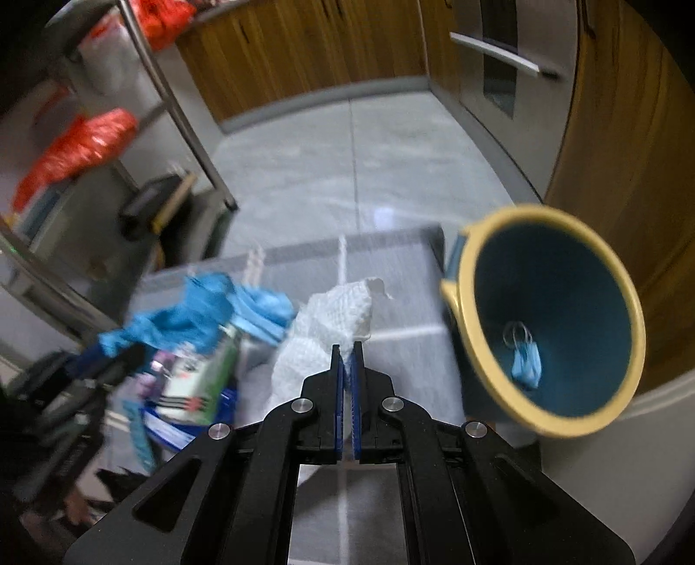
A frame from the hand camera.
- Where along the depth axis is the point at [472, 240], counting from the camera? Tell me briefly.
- Approximately 24.2 centimeters.
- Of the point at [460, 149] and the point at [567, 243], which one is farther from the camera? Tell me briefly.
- The point at [460, 149], it's more distant.
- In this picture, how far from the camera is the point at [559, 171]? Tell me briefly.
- Its depth is about 35.9 centimeters.
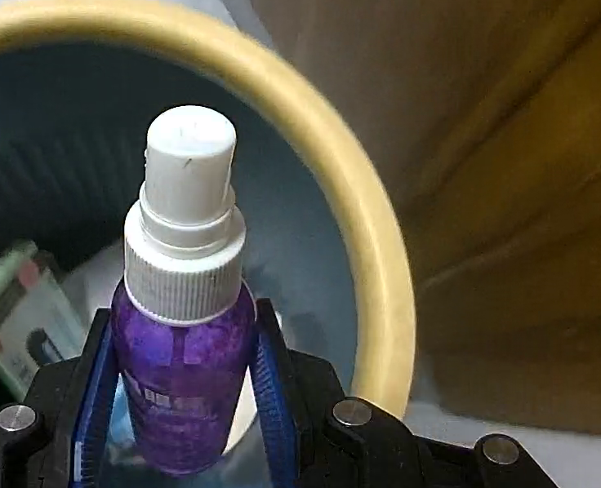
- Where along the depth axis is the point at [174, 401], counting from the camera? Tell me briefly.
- Approximately 10.7 centimeters.
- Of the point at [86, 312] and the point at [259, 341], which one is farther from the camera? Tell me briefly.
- The point at [86, 312], it's more distant.
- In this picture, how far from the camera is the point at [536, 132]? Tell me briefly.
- Its depth is about 16.4 centimeters.
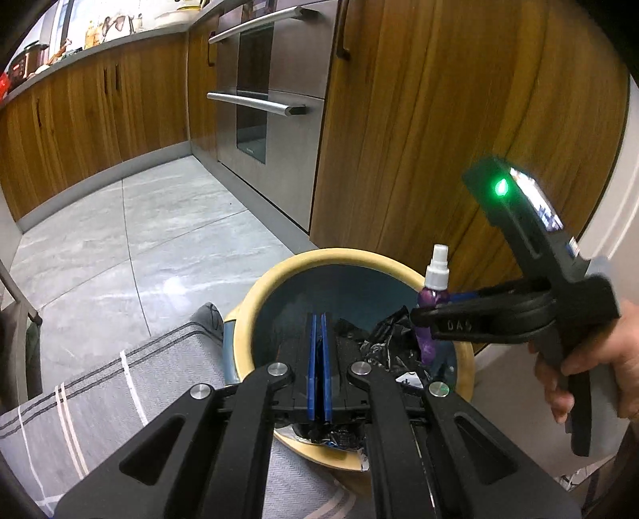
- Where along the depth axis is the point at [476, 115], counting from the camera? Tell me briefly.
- Approximately 20.6 centimeters.
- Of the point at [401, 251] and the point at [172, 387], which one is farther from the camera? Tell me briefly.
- The point at [401, 251], it's more distant.
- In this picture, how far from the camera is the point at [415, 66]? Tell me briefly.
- Its depth is about 22.6 centimeters.
